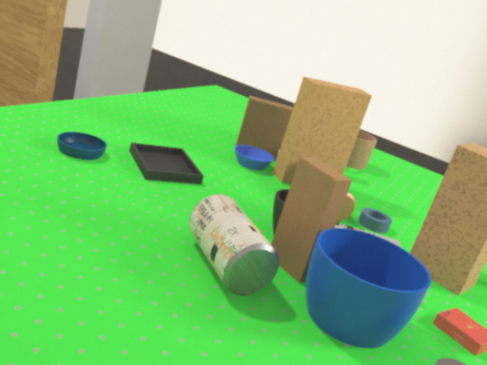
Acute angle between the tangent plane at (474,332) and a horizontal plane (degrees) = 1
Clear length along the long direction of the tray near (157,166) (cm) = 10
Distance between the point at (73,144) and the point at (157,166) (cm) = 14
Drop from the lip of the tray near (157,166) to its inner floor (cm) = 1
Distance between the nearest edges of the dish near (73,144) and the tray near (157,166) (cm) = 4
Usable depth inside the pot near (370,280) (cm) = 8
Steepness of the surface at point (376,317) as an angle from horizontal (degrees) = 84
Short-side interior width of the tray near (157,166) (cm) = 8
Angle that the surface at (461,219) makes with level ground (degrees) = 90
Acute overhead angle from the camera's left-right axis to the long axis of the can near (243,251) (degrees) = 66
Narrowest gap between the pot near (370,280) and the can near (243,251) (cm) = 3
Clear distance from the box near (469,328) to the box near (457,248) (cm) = 7
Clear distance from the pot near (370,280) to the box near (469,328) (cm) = 6
